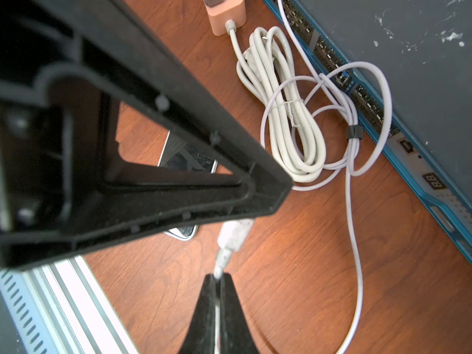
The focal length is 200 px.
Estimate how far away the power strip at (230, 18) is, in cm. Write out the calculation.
True size: about 5.1 cm
Edge pixels: (208, 18), (246, 18)
Size in the image = 246 - 208 = 38 px
Distance = focal length * true size / size in the image = 200 * 5.1 / 38 = 26.8 cm
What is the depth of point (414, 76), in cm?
18.3
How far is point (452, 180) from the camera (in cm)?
16.4
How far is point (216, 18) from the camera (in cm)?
26.2
